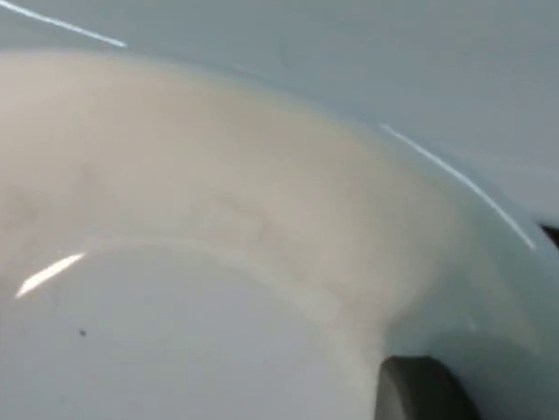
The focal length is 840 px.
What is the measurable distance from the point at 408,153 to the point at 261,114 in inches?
0.76

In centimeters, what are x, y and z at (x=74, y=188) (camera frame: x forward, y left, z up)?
(11.9, 2.9, 0.3)

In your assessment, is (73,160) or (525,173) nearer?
(73,160)

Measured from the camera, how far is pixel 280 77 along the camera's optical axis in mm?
145

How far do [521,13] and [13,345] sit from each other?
98mm

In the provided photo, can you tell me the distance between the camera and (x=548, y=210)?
14.0 centimetres

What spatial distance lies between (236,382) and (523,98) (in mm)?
66

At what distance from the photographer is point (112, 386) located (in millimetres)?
124

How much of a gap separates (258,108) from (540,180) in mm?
55

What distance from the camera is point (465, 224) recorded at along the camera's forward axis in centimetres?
10.8

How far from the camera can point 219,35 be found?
14.6cm

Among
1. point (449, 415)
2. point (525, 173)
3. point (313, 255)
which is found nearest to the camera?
point (449, 415)

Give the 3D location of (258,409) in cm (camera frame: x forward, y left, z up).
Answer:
(12.3, 0.3, -2.9)

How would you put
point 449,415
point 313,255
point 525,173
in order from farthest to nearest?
point 525,173 > point 313,255 > point 449,415

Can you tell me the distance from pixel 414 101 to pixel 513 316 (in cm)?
5.0

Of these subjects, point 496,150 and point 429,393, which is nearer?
point 429,393

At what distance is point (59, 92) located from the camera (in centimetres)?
11.4

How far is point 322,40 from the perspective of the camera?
0.477 feet

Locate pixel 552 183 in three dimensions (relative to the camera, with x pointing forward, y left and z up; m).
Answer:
(0.141, -0.043, 0.004)

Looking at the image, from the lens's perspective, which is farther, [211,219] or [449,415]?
[211,219]

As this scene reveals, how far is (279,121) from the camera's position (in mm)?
111

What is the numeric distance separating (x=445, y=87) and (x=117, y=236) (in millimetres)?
61

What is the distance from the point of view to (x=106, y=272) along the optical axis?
0.12 m
